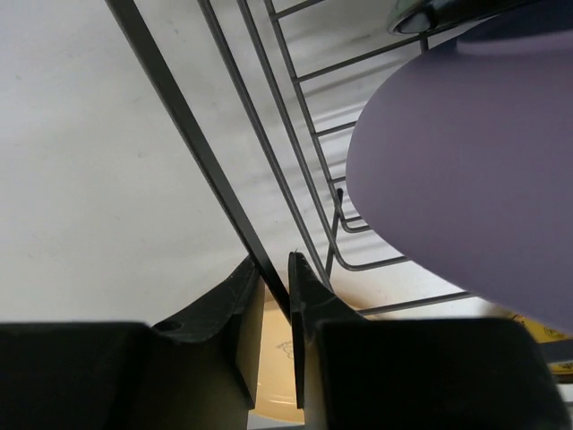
Q1. how far past point column 197, row 56 is point column 44, row 209, depth-wise
Give it in inches. A rough figure will do. Reply in plain English.
A1. Depth-wise, point column 44, row 209 exceeds point column 197, row 56 by 3 inches.

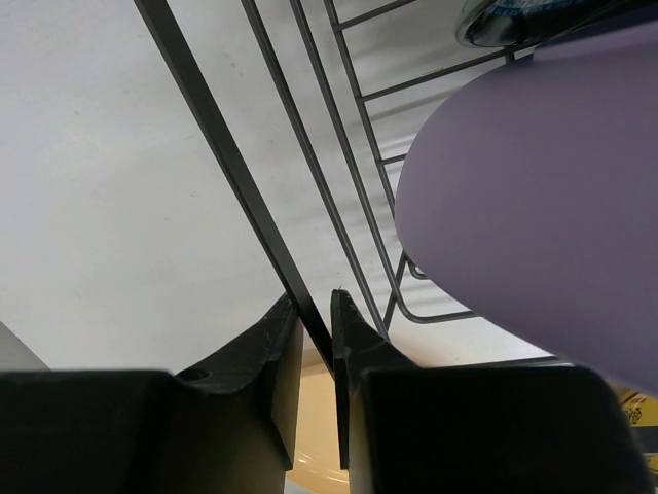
Q2. how far past point column 375, row 21 is point column 311, row 446, depth-wise
Give it in inches. A rough figure will do. Reply in plain English.
A2. Depth-wise, point column 311, row 446 exceeds point column 375, row 21 by 9 inches.

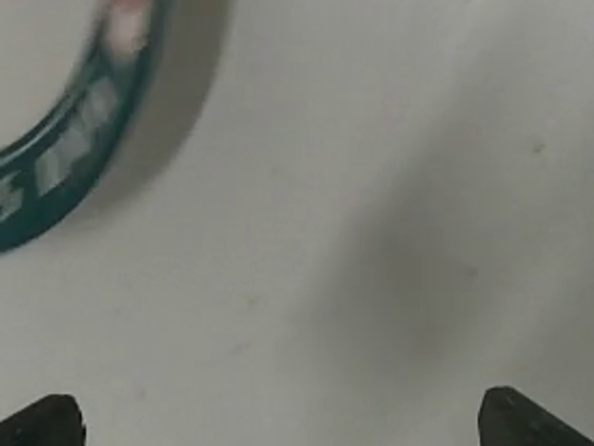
Q3. how far past point column 390, row 257 is point column 222, row 434, depth-wise
Give it in inches. A rough figure will do. Reply in plain English.
A3. Depth-wise, point column 222, row 434 exceeds point column 390, row 257 by 2 inches.

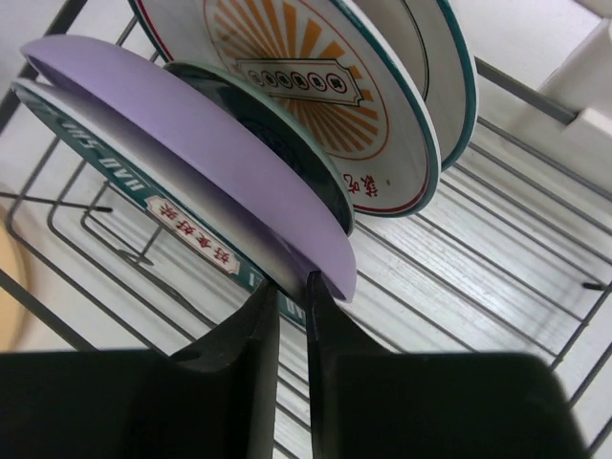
Q4. how far past the orange sunburst at column 316, row 86 is point column 569, row 328, depth-wise
Give it in inches. A rough figure will do. Reply in plain English.
A4. Depth-wise, point column 569, row 328 exceeds the orange sunburst at column 316, row 86 by 4 inches.

